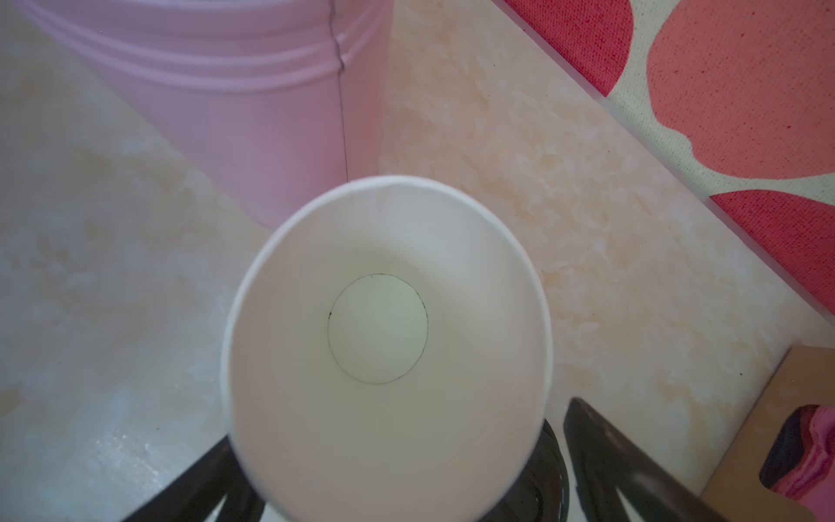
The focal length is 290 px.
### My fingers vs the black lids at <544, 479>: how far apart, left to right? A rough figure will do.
3 in to the right

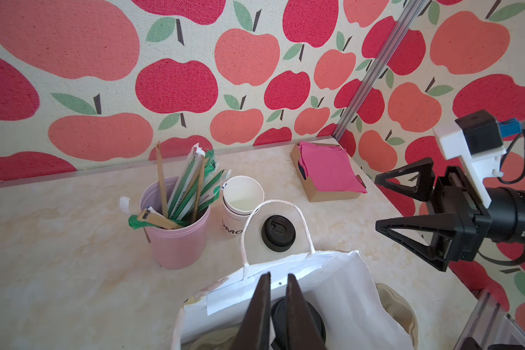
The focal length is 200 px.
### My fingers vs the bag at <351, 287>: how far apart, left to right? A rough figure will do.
4 in to the right

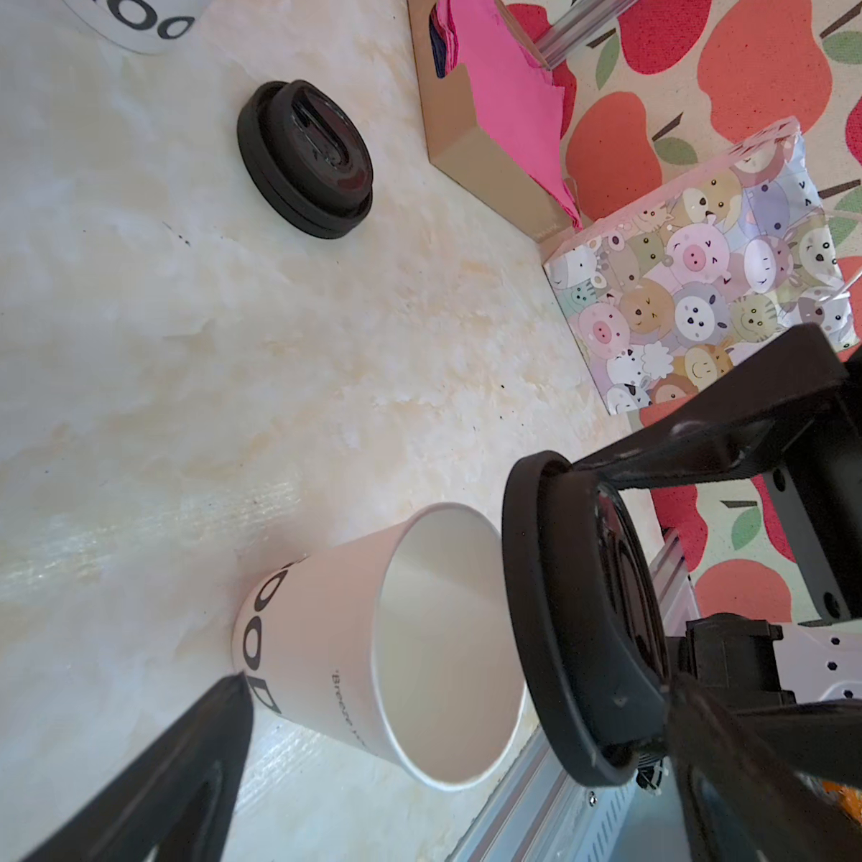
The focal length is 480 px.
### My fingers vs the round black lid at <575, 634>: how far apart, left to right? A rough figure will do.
1 in to the right

